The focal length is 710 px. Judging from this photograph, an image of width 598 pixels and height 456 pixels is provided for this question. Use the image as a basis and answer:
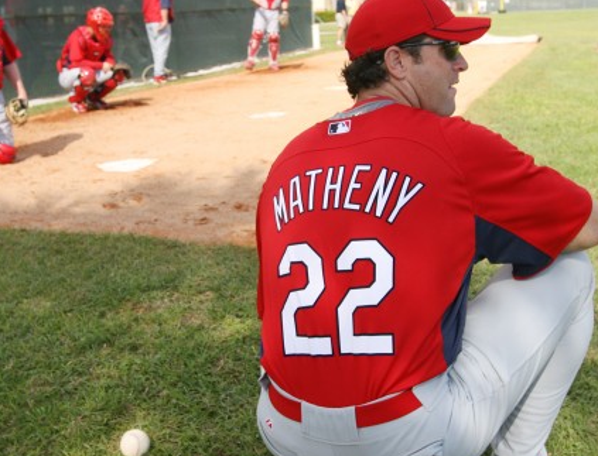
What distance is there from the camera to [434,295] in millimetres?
1652

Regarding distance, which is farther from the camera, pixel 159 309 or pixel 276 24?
pixel 276 24

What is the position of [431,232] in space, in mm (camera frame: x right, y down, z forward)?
(304, 10, 1643)

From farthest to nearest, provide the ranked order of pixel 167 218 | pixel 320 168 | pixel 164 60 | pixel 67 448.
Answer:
pixel 164 60
pixel 167 218
pixel 67 448
pixel 320 168

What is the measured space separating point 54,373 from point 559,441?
6.40ft

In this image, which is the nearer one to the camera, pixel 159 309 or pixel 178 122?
pixel 159 309

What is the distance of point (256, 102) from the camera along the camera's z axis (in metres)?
10.7

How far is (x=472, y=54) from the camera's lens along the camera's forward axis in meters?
16.9

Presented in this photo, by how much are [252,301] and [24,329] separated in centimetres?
108

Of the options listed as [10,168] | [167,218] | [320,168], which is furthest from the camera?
[10,168]

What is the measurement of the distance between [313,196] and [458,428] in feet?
2.22

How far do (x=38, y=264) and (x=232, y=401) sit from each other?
1.92 m

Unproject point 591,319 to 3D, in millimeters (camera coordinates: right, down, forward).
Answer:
(820, 258, 2021)

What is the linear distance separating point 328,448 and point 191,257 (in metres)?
2.51

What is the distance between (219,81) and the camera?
14387 mm

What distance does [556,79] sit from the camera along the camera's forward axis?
11303mm

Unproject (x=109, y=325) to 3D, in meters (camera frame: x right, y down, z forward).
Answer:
(-0.89, 0.46, 3.28)

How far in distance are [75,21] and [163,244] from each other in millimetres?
9854

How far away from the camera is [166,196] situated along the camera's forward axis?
563cm

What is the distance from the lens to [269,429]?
190 cm

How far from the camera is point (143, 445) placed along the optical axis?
238 centimetres

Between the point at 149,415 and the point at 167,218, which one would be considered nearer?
the point at 149,415

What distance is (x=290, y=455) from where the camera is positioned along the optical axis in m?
1.86
